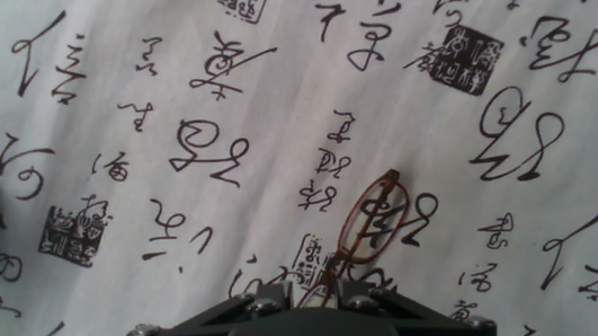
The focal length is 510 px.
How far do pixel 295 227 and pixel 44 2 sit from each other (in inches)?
6.81

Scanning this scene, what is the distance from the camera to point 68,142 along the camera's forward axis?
10.84 inches

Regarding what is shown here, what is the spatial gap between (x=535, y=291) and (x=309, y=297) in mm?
124

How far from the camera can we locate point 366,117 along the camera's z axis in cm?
26.5

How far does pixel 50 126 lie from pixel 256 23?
122mm

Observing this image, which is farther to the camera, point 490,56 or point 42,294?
point 42,294

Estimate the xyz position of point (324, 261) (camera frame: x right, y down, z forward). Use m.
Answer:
(0.014, 0.051, 0.281)

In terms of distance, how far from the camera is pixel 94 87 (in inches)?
10.60

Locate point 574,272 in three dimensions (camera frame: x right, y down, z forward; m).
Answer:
(0.150, 0.056, 0.273)

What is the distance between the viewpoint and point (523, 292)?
277mm

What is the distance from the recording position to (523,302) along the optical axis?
278 millimetres

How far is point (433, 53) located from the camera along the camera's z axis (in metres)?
0.256

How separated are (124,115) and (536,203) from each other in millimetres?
223

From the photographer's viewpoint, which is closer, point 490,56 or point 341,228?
point 490,56

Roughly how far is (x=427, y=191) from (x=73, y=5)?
20.6 centimetres

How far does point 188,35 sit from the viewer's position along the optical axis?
26.2 centimetres

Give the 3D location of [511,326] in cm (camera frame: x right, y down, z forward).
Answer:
(11.8, 8.7, 28.1)

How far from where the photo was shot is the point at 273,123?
268 millimetres

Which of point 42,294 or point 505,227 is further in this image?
point 42,294

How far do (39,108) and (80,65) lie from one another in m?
0.032

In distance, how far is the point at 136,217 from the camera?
28.2cm
